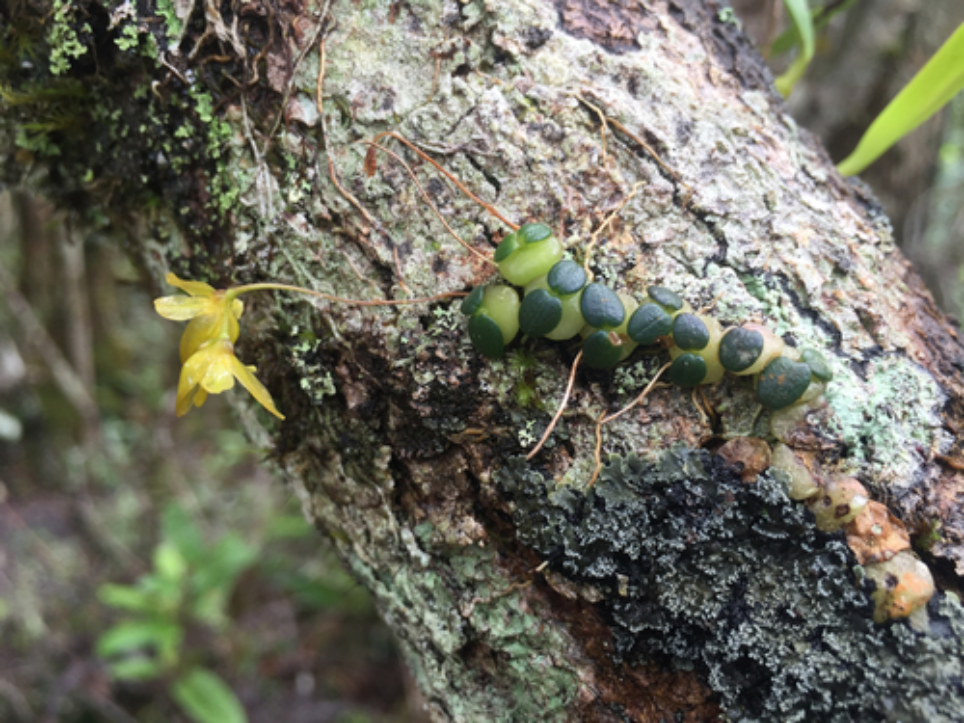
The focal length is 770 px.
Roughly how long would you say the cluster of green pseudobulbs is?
approximately 0.060 m

